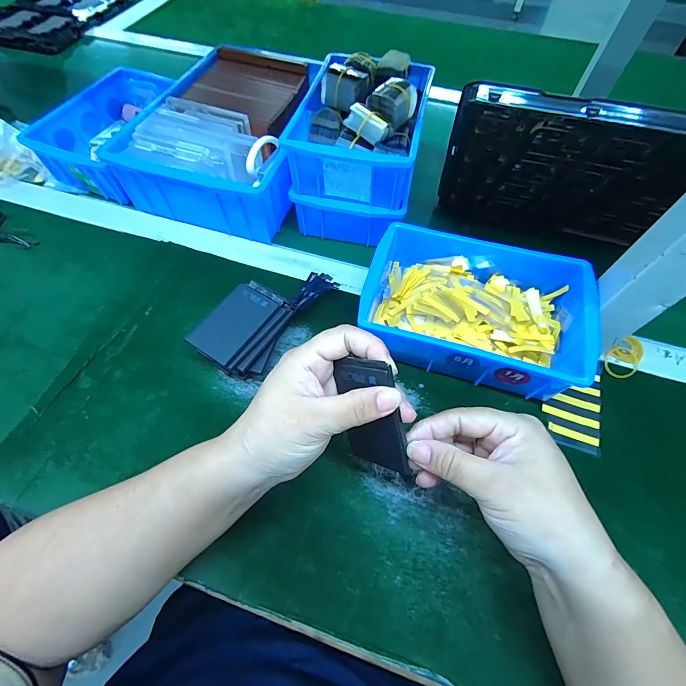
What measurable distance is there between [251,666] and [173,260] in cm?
38.6

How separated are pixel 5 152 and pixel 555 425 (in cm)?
73.5

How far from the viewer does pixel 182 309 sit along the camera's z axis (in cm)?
38.0

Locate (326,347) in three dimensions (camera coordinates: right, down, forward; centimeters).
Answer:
(-1.0, 0.3, 21.4)

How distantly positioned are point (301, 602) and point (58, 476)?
0.228 m

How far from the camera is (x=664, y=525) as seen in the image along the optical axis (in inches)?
11.13

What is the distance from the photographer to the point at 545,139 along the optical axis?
0.900 feet

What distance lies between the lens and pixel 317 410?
19.8 centimetres

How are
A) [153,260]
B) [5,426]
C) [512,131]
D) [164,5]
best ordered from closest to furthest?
1. [512,131]
2. [5,426]
3. [153,260]
4. [164,5]

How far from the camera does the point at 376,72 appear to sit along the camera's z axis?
399 mm

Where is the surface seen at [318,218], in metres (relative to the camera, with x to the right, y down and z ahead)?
(-0.029, -0.147, 0.415)

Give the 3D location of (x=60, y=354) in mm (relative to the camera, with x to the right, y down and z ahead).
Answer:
(-285, 12, 354)

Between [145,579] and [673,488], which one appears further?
[673,488]

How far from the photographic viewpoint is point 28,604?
0.201 m

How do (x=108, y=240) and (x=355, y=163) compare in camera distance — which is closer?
(x=355, y=163)

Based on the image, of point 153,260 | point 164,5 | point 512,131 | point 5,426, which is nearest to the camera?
point 512,131

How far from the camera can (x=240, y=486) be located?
210mm

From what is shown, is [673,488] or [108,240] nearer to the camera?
[673,488]

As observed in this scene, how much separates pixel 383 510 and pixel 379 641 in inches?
3.26

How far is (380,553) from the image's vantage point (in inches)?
10.69

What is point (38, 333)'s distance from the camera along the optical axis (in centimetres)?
36.5

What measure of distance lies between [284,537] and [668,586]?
293mm

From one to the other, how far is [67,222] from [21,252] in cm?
6.2
